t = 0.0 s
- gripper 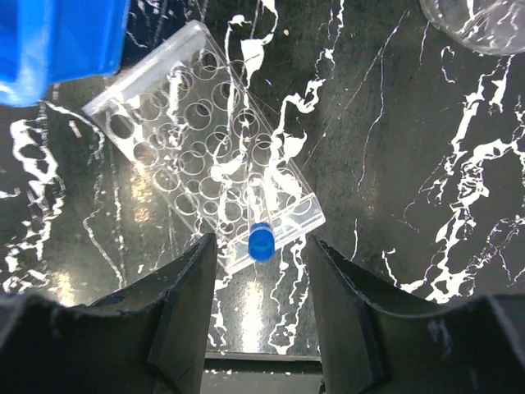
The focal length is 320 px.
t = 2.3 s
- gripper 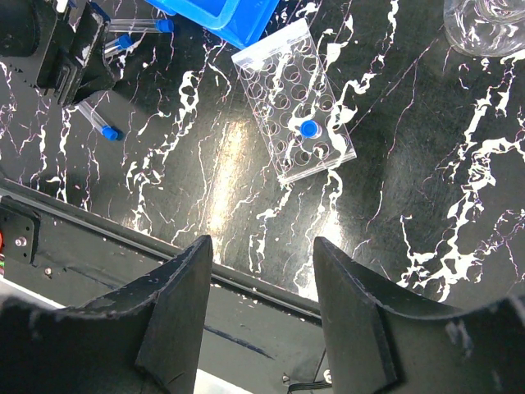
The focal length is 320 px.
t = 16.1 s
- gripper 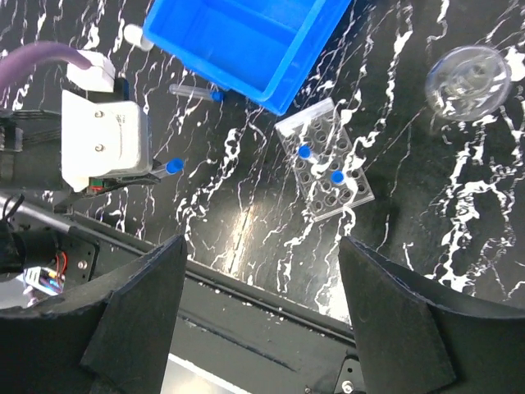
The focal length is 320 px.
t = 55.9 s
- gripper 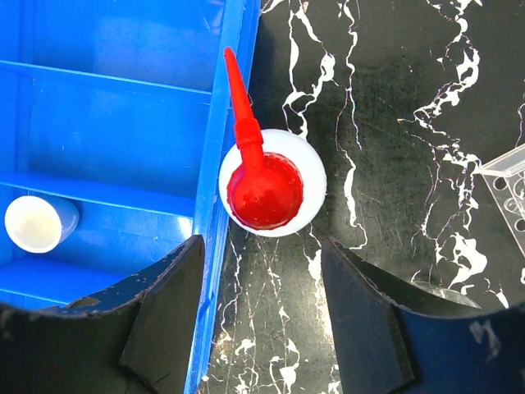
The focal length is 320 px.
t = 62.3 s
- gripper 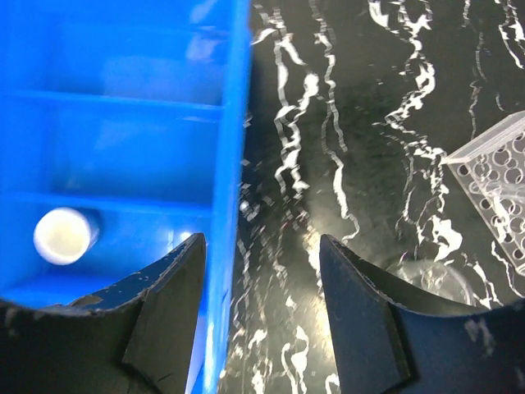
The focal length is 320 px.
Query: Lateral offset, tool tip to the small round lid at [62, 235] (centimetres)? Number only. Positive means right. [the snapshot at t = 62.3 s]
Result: -17.6
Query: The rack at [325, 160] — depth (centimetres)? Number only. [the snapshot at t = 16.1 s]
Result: 41.7
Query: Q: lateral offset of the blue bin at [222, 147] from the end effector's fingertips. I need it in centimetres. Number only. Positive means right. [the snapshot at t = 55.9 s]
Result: -2.3
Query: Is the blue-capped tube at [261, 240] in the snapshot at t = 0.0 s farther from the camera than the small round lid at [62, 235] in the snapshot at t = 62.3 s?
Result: Nope.
